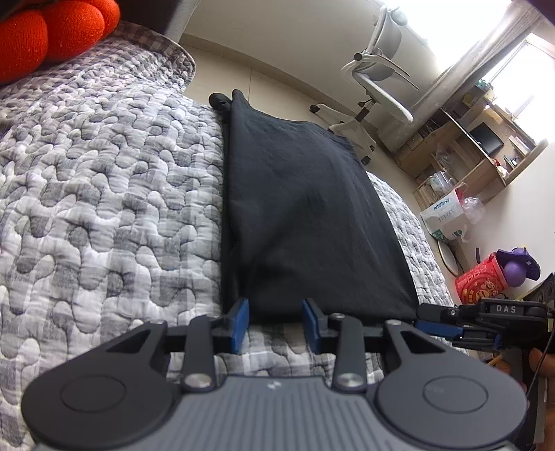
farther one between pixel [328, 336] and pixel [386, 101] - pixel [386, 101]
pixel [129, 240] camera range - 15 centimetres
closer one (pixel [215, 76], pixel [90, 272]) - pixel [90, 272]
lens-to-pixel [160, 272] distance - 15 centimetres
